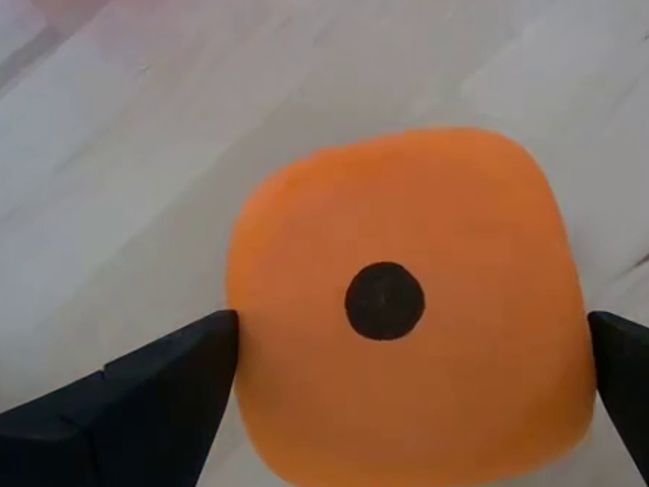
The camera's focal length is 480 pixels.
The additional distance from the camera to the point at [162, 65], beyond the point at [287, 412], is eleven centimetres.
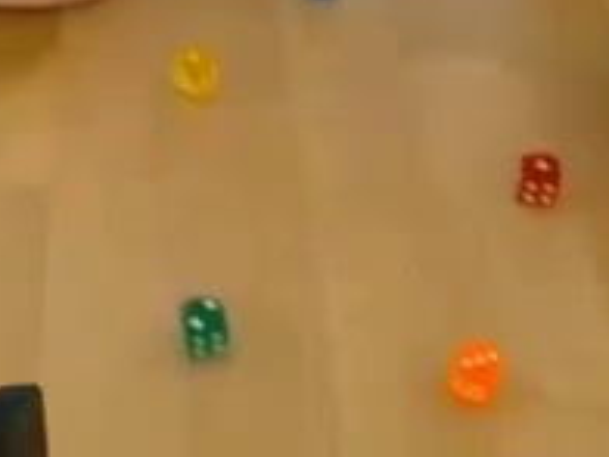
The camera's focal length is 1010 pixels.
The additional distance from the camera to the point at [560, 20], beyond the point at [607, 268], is ten centimetres.
